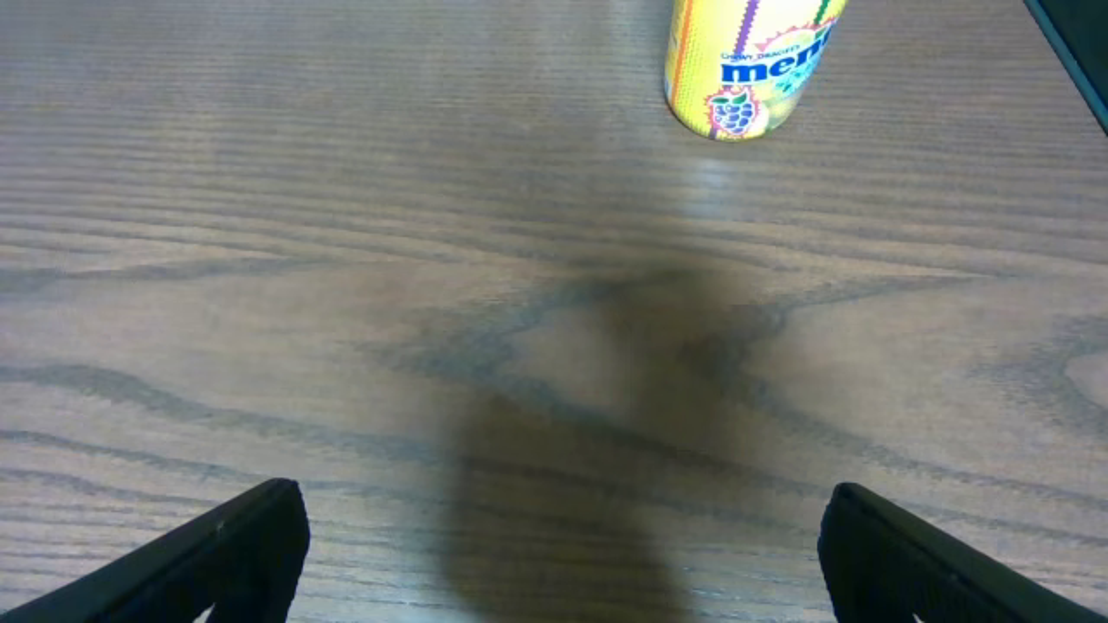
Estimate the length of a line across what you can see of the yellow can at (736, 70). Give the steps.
Real span ≈ 5.5 cm
Opposite edges: (665, 70), (814, 70)
Span in pixels = 814 - 665 = 149 px
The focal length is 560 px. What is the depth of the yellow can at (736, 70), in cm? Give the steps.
Distance from the camera = focal length × real span / span in pixels = 560 × 5.5 / 149 = 20.7 cm
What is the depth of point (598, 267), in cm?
21.7
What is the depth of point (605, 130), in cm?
23.9
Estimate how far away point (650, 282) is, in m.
0.214
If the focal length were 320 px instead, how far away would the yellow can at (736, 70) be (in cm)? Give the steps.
Distance from the camera = focal length × real span / span in pixels = 320 × 5.5 / 149 = 11.8 cm
